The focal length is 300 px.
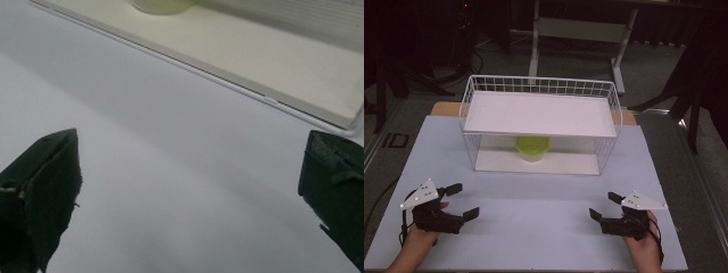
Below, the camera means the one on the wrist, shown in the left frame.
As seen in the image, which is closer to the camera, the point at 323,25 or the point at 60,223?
the point at 60,223

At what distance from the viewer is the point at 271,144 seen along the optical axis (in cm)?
20.5

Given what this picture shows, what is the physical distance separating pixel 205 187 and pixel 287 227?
5.0 centimetres

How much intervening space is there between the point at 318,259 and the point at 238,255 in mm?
39

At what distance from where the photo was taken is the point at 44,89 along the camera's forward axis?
25.2 cm

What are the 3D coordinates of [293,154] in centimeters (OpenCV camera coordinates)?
(7.2, 1.2, 19.9)

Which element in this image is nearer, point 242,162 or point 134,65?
point 242,162

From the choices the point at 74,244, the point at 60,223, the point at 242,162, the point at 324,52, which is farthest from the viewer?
the point at 324,52

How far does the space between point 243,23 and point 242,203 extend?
0.18 m

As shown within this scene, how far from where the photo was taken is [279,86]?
22.2 centimetres

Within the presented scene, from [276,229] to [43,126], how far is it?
0.581ft

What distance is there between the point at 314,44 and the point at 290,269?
18.5 centimetres

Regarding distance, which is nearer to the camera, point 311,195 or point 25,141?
point 311,195

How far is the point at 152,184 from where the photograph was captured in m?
0.19

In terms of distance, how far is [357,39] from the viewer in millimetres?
258

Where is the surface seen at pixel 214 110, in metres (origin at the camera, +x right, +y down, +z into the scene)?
(0.024, -0.020, 0.228)

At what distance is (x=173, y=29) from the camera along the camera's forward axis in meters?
0.28

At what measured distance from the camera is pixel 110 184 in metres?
0.19

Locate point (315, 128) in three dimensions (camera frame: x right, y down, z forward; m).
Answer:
(0.092, -0.006, 0.215)

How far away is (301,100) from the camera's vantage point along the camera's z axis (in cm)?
21.3

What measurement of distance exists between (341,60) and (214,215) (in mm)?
162

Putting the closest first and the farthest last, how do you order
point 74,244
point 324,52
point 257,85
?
point 74,244 < point 257,85 < point 324,52

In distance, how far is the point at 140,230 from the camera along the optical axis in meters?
0.17
